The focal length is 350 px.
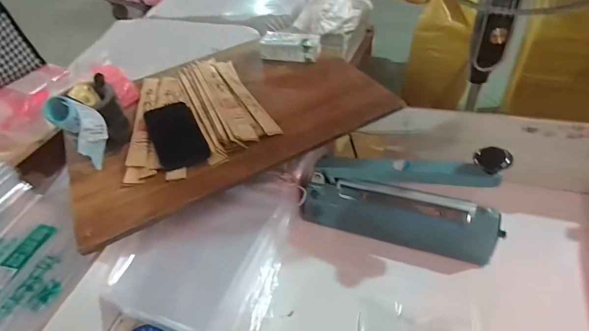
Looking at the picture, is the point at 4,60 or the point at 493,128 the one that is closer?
the point at 493,128

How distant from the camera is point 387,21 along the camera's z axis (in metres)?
1.973

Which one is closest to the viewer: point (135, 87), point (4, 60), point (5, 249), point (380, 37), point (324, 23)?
point (135, 87)

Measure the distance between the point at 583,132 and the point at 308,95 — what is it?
0.460 metres

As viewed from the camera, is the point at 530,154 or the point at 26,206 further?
the point at 26,206

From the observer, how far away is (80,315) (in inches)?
19.30

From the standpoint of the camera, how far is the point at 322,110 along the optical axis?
0.641 metres

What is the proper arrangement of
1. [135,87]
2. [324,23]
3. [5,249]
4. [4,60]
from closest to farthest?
[135,87]
[5,249]
[4,60]
[324,23]

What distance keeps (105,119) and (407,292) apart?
54.1 centimetres

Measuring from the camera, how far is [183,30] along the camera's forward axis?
1.738 metres

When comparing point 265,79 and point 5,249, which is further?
point 5,249

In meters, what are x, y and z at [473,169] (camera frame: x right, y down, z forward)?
(0.243, 0.006, 0.483)

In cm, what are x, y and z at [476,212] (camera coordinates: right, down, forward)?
(27.6, 7.2, 53.8)

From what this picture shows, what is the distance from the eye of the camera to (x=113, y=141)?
0.596 metres

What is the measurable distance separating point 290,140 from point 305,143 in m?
0.026

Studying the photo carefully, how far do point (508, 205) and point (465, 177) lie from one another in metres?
0.215

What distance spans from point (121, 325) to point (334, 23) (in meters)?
1.407

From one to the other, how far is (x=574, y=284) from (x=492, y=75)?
131.3cm

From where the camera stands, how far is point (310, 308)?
54.2 cm

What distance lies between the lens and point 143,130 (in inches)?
24.99

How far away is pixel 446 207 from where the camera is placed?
0.554m

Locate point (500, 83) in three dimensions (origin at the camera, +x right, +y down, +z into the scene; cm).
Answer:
(92.8, -37.0, 159.6)

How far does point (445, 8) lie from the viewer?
143.1 cm
